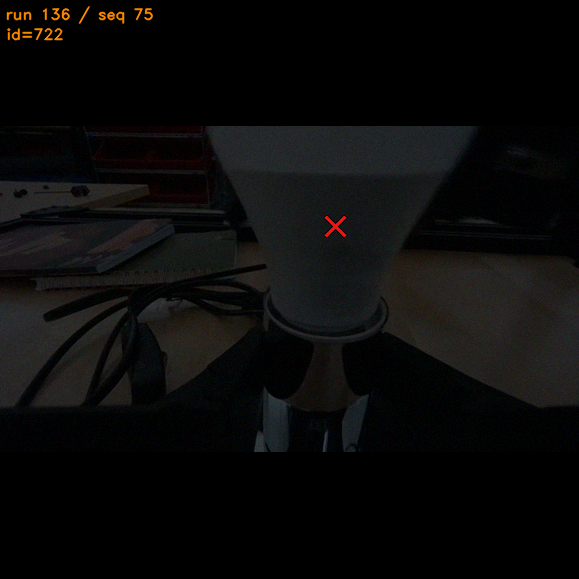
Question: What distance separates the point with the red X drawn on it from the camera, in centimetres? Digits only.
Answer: 5.8

